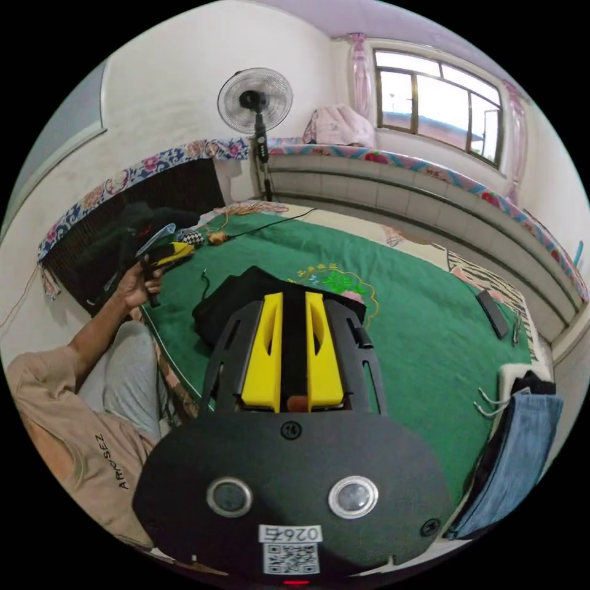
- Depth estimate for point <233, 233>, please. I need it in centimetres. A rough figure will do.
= 85
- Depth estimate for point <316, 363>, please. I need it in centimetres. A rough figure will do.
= 7
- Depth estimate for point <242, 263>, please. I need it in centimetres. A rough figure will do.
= 66
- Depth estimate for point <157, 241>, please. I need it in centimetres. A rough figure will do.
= 57
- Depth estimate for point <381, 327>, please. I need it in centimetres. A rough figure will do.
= 42
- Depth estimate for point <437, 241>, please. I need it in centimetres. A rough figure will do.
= 99
